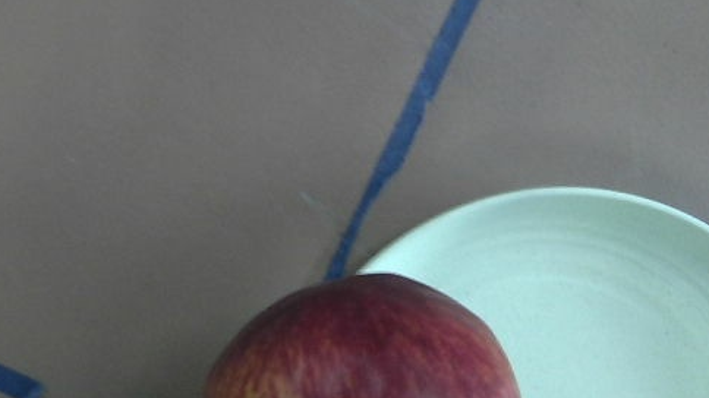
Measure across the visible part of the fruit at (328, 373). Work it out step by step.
Physical size ≈ 8.4 cm
Edge pixels: (210, 373), (511, 373)
Size in the image = 511 − 210 = 301 px
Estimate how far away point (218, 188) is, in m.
0.284
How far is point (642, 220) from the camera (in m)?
0.266
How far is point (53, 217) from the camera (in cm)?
28.1
